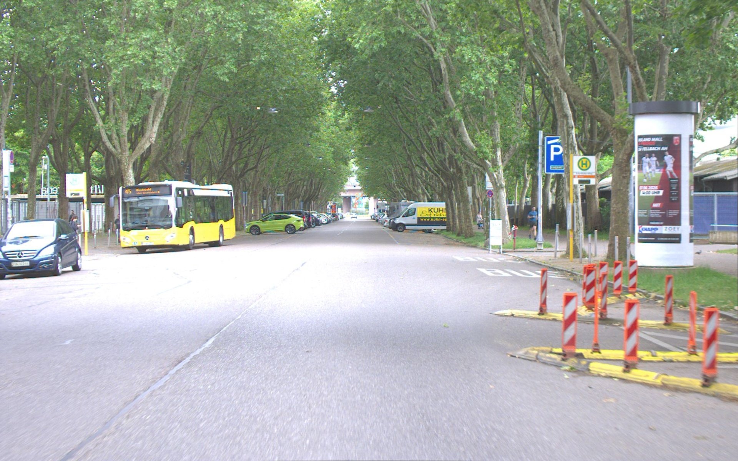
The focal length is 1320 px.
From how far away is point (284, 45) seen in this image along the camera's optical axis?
64.8 meters

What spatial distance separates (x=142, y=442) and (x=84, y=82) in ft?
224

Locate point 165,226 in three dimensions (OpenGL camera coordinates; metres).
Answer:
(-8.61, -0.02, -56.37)

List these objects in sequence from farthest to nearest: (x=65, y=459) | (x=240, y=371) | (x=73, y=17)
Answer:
(x=73, y=17) > (x=240, y=371) > (x=65, y=459)

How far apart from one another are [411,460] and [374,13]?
55.7m

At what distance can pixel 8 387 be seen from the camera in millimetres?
11733

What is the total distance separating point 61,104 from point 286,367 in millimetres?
68846

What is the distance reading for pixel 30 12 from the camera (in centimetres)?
6421

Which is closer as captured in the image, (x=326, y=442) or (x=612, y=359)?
(x=326, y=442)

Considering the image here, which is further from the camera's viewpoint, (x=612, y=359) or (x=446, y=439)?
(x=612, y=359)

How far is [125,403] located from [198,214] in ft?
157

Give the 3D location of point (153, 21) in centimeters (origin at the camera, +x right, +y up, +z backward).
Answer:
(-1106, 1052, -6822)

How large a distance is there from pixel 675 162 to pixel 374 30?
34.6m

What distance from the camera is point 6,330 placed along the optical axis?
17.6 m

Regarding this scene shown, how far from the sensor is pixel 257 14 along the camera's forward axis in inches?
2816

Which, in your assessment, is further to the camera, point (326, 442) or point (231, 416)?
point (231, 416)

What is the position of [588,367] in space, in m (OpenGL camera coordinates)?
(2.21, -1.40, -13.09)

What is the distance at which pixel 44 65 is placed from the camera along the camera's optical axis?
7172 cm

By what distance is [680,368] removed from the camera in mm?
13460

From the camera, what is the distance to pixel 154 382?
38.8 feet

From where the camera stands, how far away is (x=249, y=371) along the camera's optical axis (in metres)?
12.6

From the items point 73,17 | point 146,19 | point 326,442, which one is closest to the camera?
point 326,442

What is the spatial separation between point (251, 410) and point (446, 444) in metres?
1.95
